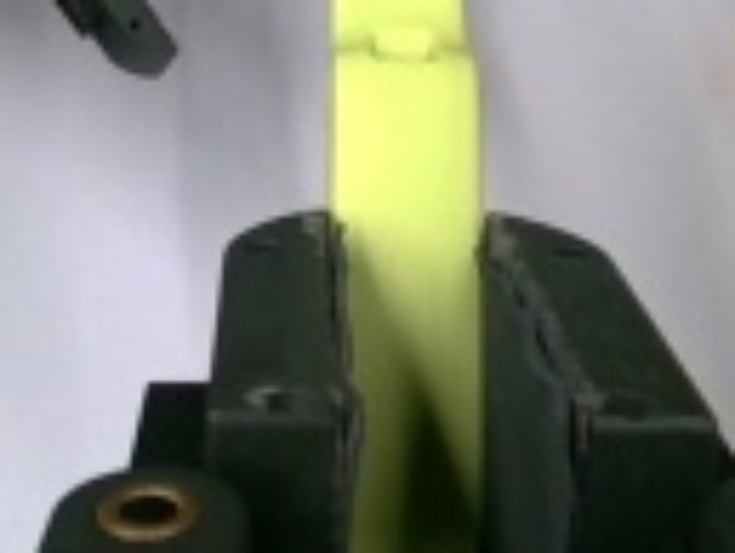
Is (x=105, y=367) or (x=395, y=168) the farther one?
(x=105, y=367)

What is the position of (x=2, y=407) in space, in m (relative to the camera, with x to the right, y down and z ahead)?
(-0.113, 0.040, 0.378)

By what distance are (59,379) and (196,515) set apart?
0.33 m

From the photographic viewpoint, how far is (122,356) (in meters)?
0.39

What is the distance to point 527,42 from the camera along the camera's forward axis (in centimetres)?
43.9

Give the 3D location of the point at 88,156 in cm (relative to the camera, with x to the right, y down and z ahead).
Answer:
(-9.6, -4.1, 41.7)

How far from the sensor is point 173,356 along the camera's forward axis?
38.6 cm

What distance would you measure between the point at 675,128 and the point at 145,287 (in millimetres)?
185

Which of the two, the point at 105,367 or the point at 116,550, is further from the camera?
the point at 105,367

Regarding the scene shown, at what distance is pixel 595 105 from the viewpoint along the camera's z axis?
428mm

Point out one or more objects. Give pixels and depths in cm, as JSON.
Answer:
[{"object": "lime-green strip", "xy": [401, 247], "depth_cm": 8.9}]

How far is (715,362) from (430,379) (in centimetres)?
31.5

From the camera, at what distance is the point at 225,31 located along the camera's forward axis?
44.0 cm

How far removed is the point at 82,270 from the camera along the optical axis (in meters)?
0.40

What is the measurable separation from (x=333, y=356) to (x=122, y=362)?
0.32 meters

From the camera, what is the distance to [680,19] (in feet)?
1.46

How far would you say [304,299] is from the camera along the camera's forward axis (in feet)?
0.27
